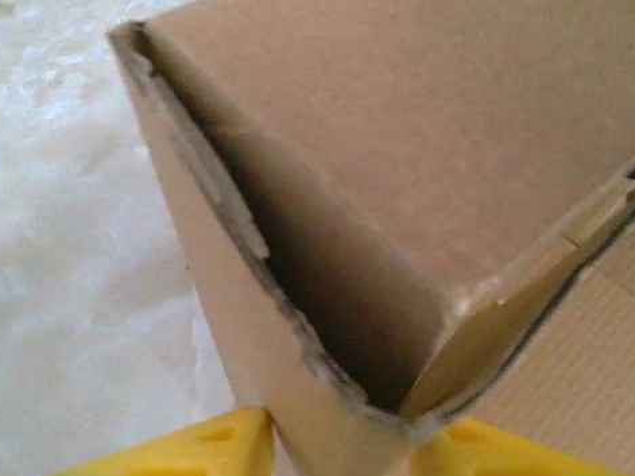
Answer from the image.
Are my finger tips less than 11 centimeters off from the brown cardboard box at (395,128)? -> yes
